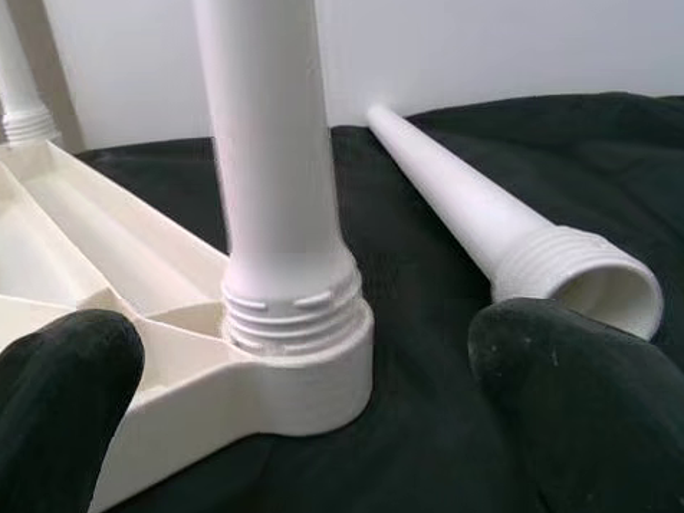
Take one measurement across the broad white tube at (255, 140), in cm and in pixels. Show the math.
True span ≈ 3.7 cm
Edge pixels: (216, 145), (328, 133)
Span in pixels = √((328 - 216)² + (145 - 133)²) = 113 px
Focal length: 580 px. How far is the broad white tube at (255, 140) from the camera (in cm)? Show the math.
Distance from the camera = focal length × true span / span in pixels = 580 × 3.7 / 113 = 19.0 cm
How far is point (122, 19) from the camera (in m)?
0.555
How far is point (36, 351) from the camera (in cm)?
7.8
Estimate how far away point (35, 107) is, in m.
0.554
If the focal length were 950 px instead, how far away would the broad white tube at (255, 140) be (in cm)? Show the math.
Distance from the camera = focal length × true span / span in pixels = 950 × 3.7 / 113 = 31.1 cm
